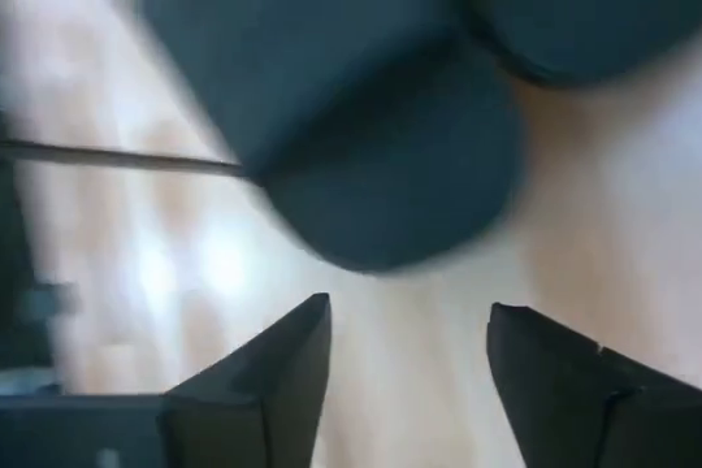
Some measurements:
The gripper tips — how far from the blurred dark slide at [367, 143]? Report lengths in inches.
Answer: It measures 2.3 inches.
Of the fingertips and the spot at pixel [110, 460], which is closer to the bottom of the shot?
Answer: The spot at pixel [110, 460] is nearer the bottom of the shot than the fingertips.
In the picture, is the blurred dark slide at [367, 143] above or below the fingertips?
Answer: The blurred dark slide at [367, 143] appears above the fingertips in the picture.
